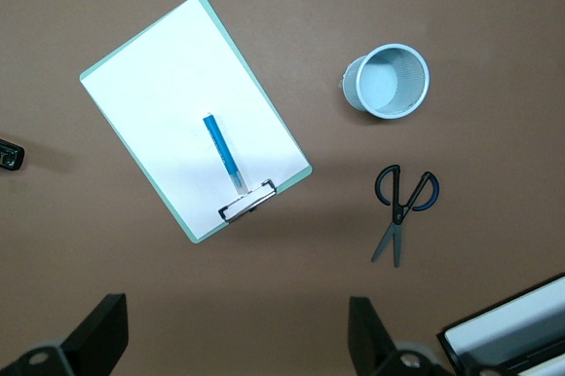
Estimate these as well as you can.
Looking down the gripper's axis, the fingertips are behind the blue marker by 15.6 in.
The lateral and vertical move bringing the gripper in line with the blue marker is 2.3 in left and 2.7 in up.
